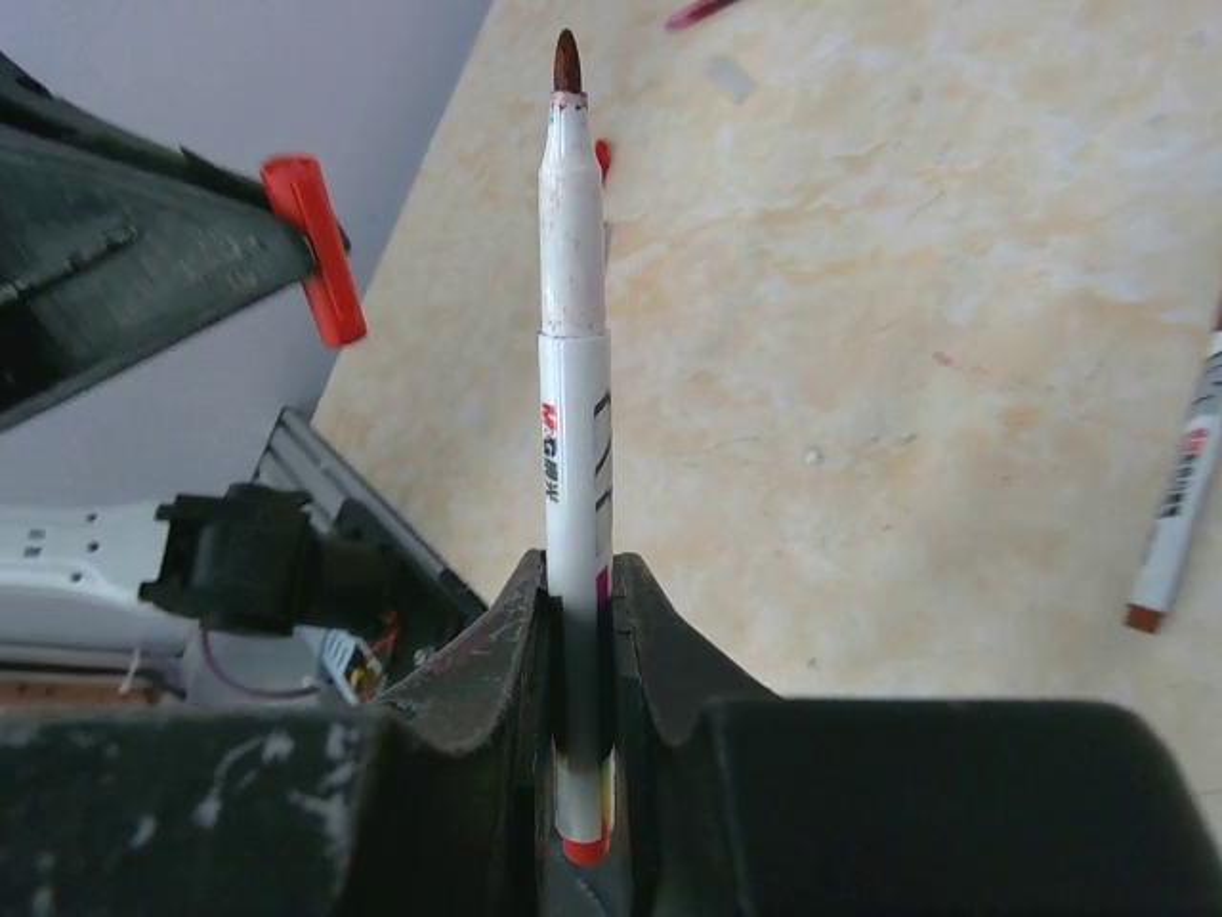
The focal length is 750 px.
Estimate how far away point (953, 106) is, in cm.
33.1
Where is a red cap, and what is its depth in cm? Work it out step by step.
Location: (294, 186)
Edges: (285, 155), (343, 344)
Apparent span = sqrt((343 - 285)**2 + (344 - 155)**2) = 198 px
Actual span ~ 4.1 cm
Distance = focal length * actual span / apparent span = 750 * 4.1 / 198 = 15.5 cm
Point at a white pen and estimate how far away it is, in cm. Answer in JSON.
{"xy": [575, 344], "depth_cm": 9.9}
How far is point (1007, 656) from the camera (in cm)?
26.3
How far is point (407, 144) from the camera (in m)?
0.731
